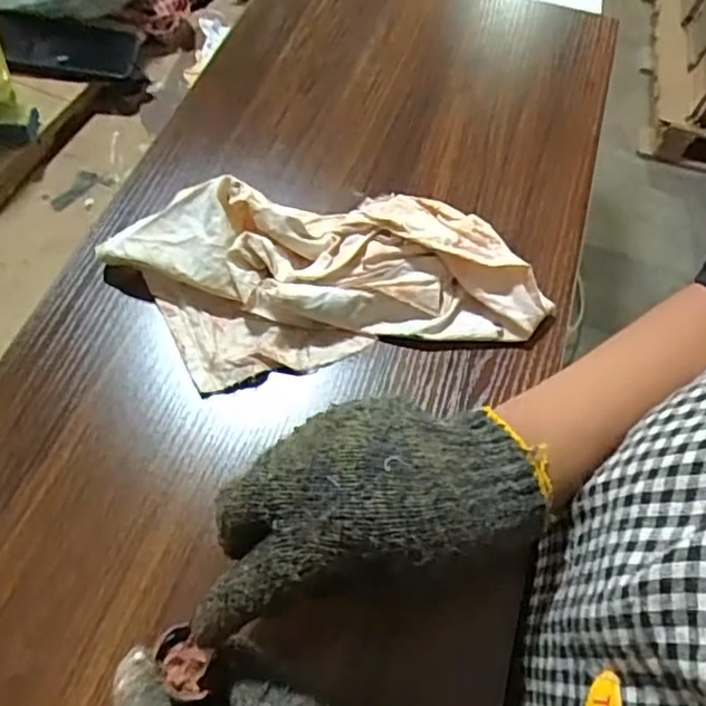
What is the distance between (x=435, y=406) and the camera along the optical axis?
39.4cm

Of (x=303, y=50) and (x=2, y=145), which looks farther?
(x=2, y=145)

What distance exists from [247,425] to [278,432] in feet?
0.060

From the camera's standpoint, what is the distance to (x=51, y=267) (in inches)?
27.17

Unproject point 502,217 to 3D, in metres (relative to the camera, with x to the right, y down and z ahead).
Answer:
(0.106, -0.097, 0.474)

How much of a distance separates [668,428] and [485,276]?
16.8cm

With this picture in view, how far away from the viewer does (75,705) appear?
30.5 centimetres

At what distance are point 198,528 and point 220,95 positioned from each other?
37.5 cm

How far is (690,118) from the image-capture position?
2097 mm

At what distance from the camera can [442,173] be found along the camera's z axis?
49.3cm

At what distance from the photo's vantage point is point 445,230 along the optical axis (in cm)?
42.0

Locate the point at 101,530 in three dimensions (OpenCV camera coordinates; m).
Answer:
(-0.131, 0.092, 0.346)

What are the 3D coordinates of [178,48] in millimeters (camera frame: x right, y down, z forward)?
(-235, -410, 895)

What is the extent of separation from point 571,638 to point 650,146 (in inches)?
89.42

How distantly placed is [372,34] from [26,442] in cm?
44.1

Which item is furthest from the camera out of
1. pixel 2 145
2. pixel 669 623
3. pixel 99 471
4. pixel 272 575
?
pixel 2 145

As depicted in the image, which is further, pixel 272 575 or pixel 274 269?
pixel 274 269

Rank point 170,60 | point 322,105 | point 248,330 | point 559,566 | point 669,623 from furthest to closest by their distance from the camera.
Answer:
point 170,60 > point 322,105 > point 248,330 > point 559,566 > point 669,623

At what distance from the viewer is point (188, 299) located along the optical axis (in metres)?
0.422

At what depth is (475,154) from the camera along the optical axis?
0.502 metres

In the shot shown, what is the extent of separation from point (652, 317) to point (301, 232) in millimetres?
212

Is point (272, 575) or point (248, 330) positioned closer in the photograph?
point (272, 575)

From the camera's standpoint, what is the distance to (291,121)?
533 millimetres
